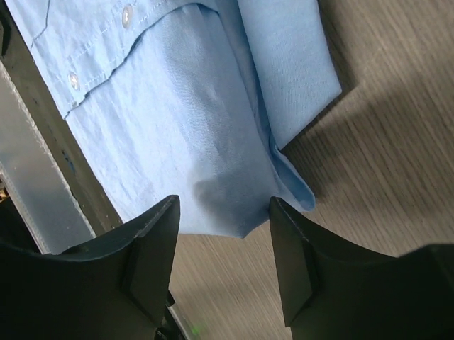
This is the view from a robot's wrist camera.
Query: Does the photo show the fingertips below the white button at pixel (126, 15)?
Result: Yes
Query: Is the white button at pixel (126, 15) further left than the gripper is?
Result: Yes
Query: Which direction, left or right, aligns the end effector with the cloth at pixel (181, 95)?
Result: Left
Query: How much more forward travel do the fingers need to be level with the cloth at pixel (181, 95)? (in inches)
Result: 1.4 in
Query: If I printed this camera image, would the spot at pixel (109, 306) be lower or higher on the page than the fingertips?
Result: Lower
